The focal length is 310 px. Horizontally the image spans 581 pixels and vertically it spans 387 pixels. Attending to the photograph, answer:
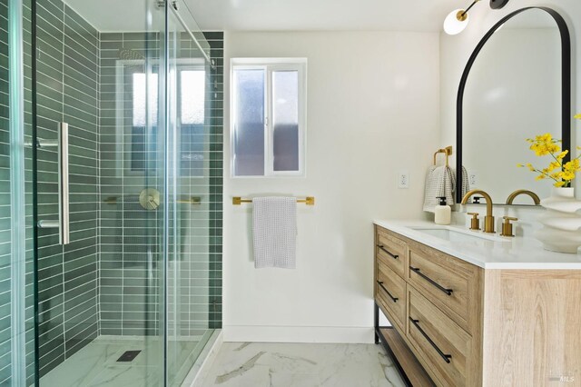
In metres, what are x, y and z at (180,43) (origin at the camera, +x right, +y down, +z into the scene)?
(-0.59, -0.80, 1.65)

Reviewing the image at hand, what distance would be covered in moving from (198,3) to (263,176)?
3.83 feet

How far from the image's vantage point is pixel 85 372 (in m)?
1.18

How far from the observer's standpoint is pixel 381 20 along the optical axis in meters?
2.08

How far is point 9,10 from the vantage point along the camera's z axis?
118 centimetres

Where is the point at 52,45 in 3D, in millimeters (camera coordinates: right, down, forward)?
(-881, -545, 1136)

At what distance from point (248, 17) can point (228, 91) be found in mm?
497

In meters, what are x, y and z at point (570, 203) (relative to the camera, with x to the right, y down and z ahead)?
(0.97, 0.03, 1.07)

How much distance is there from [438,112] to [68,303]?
7.95 feet

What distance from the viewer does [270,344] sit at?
2.18 m

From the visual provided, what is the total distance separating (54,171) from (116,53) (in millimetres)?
566

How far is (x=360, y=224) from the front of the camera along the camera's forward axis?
88.4 inches

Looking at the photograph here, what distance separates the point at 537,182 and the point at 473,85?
0.77 m

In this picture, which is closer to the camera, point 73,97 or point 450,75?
point 73,97

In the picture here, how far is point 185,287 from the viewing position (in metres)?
1.76

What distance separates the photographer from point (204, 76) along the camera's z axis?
1985 millimetres

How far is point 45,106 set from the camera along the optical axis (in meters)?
1.05

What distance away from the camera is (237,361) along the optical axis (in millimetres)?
1982

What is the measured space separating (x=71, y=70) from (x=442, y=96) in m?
2.20

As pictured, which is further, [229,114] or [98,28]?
[229,114]
